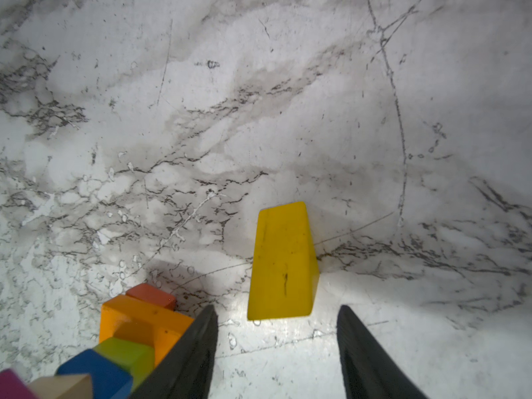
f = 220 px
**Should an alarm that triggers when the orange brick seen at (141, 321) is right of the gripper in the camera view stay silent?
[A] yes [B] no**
[A] yes

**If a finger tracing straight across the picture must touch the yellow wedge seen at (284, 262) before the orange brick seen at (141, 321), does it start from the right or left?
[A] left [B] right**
[B] right

